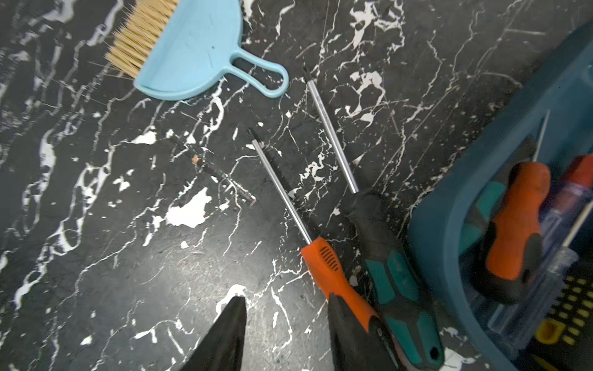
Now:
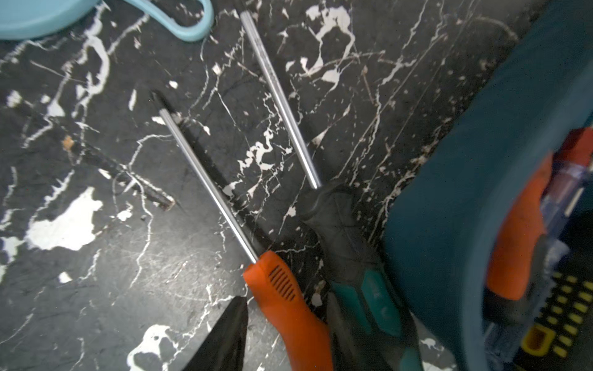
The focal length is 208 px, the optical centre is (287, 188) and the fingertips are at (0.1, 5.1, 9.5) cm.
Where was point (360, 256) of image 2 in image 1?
[386, 240]
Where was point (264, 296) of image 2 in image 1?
[315, 268]
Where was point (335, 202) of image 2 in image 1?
[368, 201]
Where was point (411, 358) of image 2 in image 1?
[427, 319]
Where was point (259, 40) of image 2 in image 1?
[318, 95]
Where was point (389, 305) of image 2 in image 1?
[409, 278]
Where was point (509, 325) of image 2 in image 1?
[510, 304]
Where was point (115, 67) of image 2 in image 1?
[227, 114]
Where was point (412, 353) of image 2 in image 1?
[427, 316]
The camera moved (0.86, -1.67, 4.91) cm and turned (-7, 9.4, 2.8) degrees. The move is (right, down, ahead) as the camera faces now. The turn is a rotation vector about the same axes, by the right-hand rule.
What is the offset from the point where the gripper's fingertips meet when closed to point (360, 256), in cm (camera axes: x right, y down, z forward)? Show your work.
Same point in image 1: (386, 240)
Lens distortion: small
With the camera's turn undone = (386, 240) rotated by (7, -9.4, -2.8) degrees = (347, 208)
Disparity in y = 208 - 256 = -48 px
Pixels from centre = 208 - 188 = 20 px
Depth = (focal length × move down - pixels from centre × move ahead) / disparity = (208 × (-1.67) - 20 × 4.91) / (-48) = (-347.36 - 98.2) / (-48) = -445.56 / (-48) = 9.3 cm
Right of the camera ≈ 3.2 cm
Down from the camera ≈ 2.8 cm
From the fingertips = (right, down, depth) - fingertips = (3.2, 2.8, 9.3) - (0.1, 5.1, 9.5) = (3.1, -2.3, -0.2) cm
Between the fingers? no
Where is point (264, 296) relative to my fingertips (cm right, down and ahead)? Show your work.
Same point in image 1: (315, 268)
Lens distortion: small
With the camera's turn undone = (315, 268) rotated by (7, -9.4, -2.8) degrees = (283, 239)
Disparity in y = 239 - 296 = -57 px
Pixels from centre = 239 - 188 = 51 px
Depth = (focal length × move down - pixels from centre × move ahead) / disparity = (208 × (-1.67) - 51 × 4.91) / (-57) = (-347.36 - 250.41) / (-57) = -597.77 / (-57) = 10.5 cm
Right of the camera ≈ -1.2 cm
Down from the camera ≈ 5.1 cm
From the fingertips = (right, down, depth) - fingertips = (-1.2, 5.1, 10.5) - (0.1, 5.1, 9.5) = (-1.3, 0.0, 1.0) cm
Between the fingers? maybe
